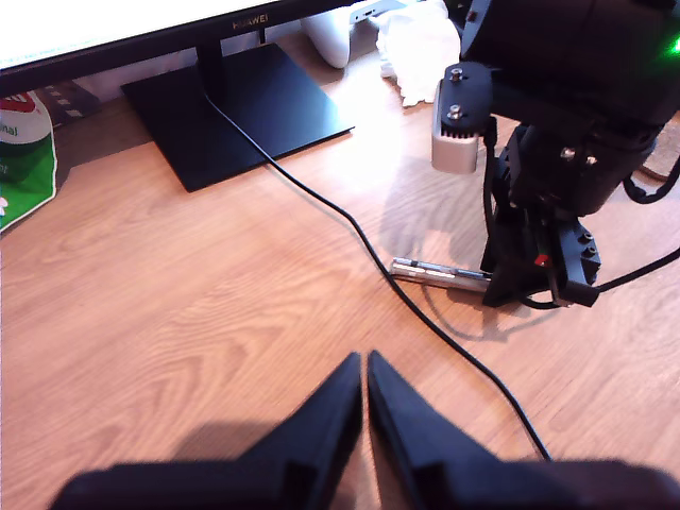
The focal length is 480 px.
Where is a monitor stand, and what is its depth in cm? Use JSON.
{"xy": [258, 85], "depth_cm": 52.5}
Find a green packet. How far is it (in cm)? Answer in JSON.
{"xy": [27, 137], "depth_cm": 40.6}
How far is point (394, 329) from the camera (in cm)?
35.9
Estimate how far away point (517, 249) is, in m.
0.28
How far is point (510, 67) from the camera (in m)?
0.23
